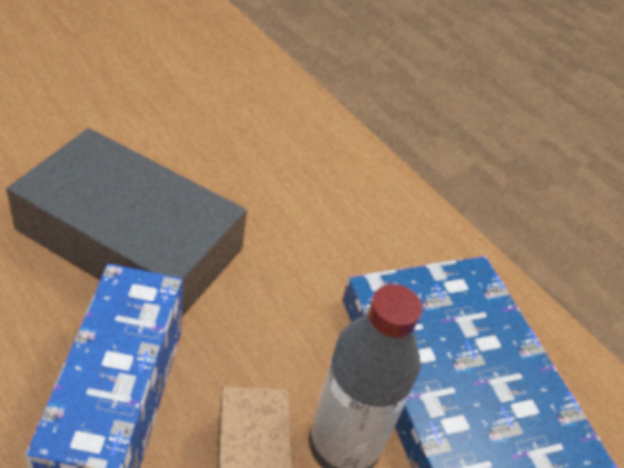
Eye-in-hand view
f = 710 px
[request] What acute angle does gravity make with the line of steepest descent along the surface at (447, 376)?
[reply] About 90°.
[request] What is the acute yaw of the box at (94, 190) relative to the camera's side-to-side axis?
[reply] About 29°.
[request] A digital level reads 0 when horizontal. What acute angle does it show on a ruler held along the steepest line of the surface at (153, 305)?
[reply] About 0°.
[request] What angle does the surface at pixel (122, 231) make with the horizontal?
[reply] About 0°.
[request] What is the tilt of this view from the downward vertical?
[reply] About 43°.
